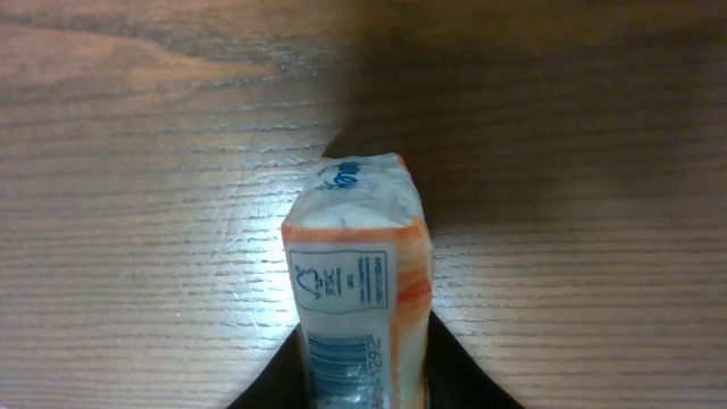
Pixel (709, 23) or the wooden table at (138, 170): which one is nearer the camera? Pixel (709, 23).
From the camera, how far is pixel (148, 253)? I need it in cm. 12.3 cm.
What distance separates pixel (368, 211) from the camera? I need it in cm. 6.2 cm.
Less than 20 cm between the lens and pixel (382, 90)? Yes.
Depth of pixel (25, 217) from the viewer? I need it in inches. 4.8 in.
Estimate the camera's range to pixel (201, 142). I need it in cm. 10.9 cm.
